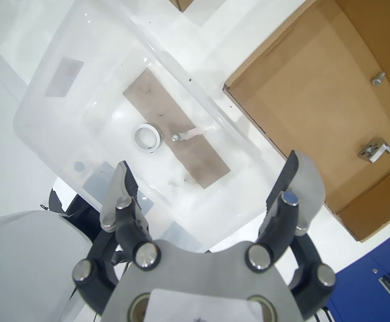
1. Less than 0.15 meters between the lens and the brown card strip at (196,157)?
Nope
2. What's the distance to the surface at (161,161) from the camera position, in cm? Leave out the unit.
27.8
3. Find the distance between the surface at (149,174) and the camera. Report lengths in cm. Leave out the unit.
28.9
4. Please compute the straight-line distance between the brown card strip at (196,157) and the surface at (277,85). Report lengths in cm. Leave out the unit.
16.8
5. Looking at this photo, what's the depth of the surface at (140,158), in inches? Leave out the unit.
11.0
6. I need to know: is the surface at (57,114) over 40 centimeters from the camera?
Nope
